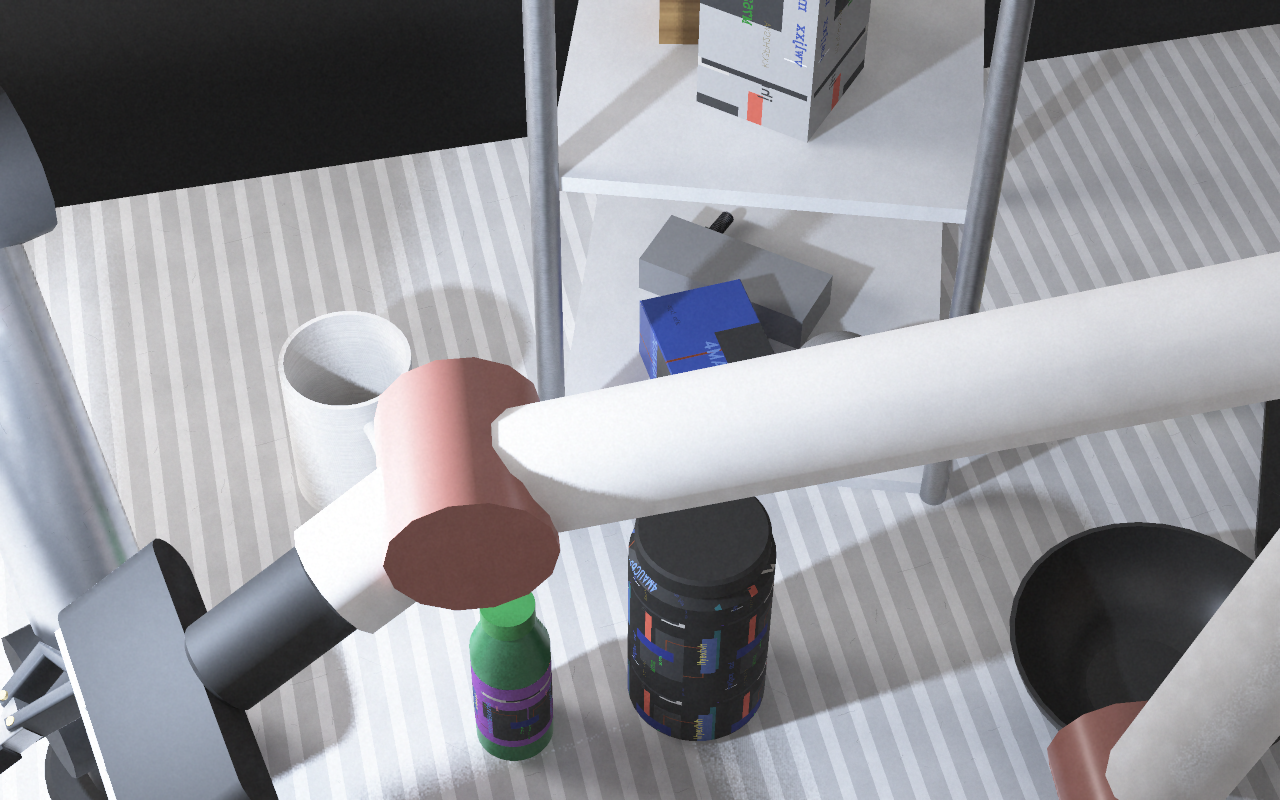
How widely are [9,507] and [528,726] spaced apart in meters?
0.324

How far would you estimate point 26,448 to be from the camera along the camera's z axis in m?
1.059

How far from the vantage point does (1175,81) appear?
1657 mm

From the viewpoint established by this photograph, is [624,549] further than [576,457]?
Yes

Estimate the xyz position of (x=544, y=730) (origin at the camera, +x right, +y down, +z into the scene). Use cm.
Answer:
(-5.4, 18.7, 126.4)

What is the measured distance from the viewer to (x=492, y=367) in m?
0.943

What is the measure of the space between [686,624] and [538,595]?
0.592ft

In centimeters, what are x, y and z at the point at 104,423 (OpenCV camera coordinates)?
(-34.3, 1.5, 143.3)

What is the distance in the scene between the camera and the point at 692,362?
138.9cm

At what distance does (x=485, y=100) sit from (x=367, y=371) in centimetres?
39.2

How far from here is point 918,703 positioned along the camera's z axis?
4.263 ft

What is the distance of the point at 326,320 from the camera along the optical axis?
1352mm

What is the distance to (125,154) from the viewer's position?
65.95 inches

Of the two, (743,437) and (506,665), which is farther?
(506,665)

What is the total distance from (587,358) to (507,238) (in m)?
0.134

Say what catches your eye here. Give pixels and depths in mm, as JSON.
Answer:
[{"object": "mug", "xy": [337, 376], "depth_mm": 1391}, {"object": "block", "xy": [725, 258], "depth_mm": 1480}]

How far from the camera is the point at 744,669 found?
1234mm

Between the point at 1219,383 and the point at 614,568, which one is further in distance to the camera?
the point at 614,568
